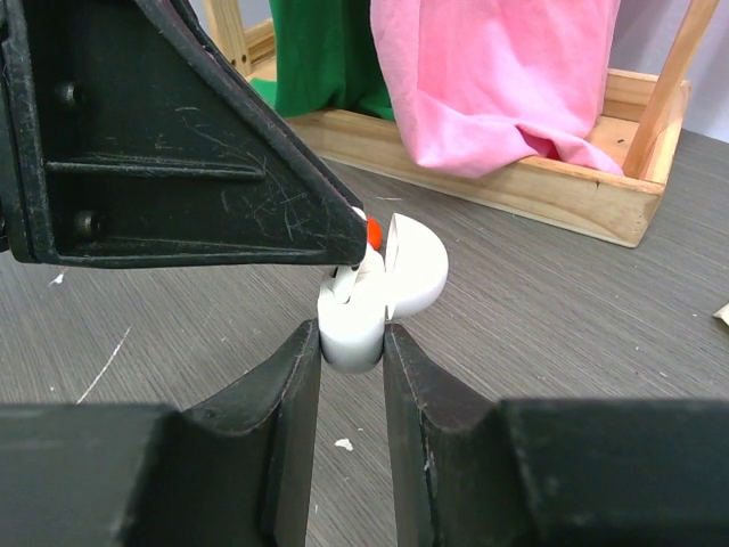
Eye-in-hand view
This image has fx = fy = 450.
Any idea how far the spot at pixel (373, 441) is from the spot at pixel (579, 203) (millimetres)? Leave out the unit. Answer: 249
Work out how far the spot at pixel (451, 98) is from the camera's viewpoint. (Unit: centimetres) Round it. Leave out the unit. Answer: 41
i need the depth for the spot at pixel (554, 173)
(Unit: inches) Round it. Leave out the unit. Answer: 14
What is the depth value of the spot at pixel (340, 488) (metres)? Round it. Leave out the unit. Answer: 0.24
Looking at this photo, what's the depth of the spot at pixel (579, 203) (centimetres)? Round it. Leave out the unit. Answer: 36
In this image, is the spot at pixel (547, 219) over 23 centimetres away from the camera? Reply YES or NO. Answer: YES.
